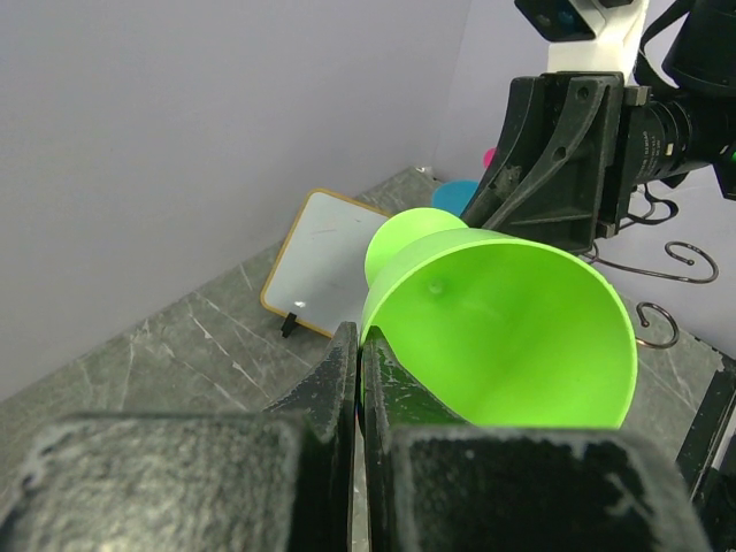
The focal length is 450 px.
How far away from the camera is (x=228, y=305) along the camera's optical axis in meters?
0.734

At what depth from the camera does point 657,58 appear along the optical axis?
2.165 ft

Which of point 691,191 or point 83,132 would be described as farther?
point 691,191

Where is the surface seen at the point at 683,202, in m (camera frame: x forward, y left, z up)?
(0.730, -0.520, 0.125)

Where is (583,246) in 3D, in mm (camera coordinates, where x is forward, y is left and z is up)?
(276, -134, 20)

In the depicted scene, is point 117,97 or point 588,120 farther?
point 117,97

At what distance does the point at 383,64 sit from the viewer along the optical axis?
2.488 feet

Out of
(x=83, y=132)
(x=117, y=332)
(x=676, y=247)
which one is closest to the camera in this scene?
(x=83, y=132)

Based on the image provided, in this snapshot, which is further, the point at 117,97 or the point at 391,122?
the point at 391,122

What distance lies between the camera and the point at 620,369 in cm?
13.7

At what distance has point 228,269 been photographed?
0.782m

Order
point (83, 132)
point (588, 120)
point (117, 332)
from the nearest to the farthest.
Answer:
1. point (588, 120)
2. point (83, 132)
3. point (117, 332)

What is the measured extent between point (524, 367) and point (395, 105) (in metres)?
0.764

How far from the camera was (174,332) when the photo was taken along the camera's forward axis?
2.261 feet

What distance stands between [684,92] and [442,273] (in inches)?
8.54

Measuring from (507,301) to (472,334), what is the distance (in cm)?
2.3

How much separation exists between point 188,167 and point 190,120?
0.214 feet

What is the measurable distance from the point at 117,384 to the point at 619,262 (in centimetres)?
88.4

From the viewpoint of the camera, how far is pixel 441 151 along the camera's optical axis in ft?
3.380

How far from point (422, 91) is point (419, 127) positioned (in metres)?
0.084

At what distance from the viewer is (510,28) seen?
785mm

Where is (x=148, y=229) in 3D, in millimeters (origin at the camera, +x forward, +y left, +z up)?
(611, 297, 68)

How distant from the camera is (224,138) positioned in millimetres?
618
